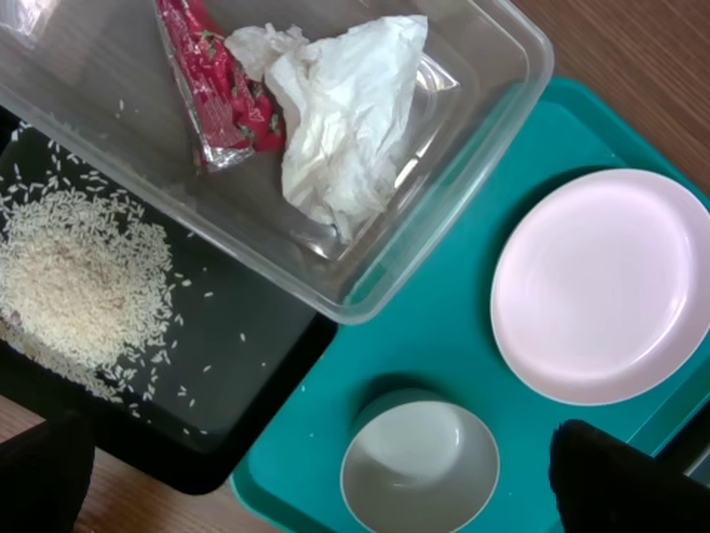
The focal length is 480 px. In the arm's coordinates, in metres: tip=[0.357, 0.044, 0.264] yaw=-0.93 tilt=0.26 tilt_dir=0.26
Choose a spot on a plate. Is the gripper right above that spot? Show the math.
Plate: pixel (610, 267)
Where the gripper would land: (287, 237)
Error right in the picture ≈ 0.257 m
Error up in the picture ≈ -0.023 m
Picture right, in the arm's axes = (cos(yaw), sin(yaw)) = (cos(-0.93), sin(-0.93)) = (0.598, -0.802)
Picture up, in the arm's axes = (-sin(yaw), cos(yaw)) = (0.802, 0.598)
Move = error right · picture right + error up · picture up = 0.257 · (0.598, -0.802) + (-0.023) · (0.802, 0.598) = (0.135, -0.220) m
New position = tip + move = (0.357, 0.044) + (0.135, -0.220) = (0.492, -0.176) m
Length of the move = √(0.135² + (-0.220)²) = 0.258 m
Lined up (within 0.02 m)? 0.258 ≥ 0.02, so no
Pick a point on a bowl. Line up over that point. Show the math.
Bowl: pixel (422, 456)
Where the gripper would land: (287, 237)
Error right in the picture ≈ 0.113 m
Error up in the picture ≈ -0.188 m
Picture right, in the arm's axes = (cos(yaw), sin(yaw)) = (cos(-0.93), sin(-0.93)) = (0.598, -0.802)
Picture up, in the arm's axes = (-sin(yaw), cos(yaw)) = (0.802, 0.598)
Move = error right · picture right + error up · picture up = 0.113 · (0.598, -0.802) + (-0.188) · (0.802, 0.598) = (-0.083, -0.203) m
New position = tip + move = (0.357, 0.044) + (-0.083, -0.203) = (0.274, -0.159) m
Length of the move = √((-0.083)² + (-0.203)²) = 0.219 m
Lined up before moving (within 0.02 m)? 0.219 ≥ 0.02, so no
